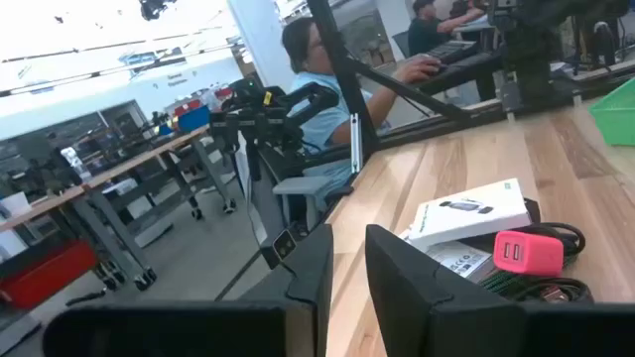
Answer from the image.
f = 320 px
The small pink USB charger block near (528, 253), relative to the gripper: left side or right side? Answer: right
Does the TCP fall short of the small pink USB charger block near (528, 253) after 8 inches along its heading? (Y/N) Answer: N
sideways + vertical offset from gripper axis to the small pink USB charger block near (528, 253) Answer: right 6.2 inches, down 3.5 inches
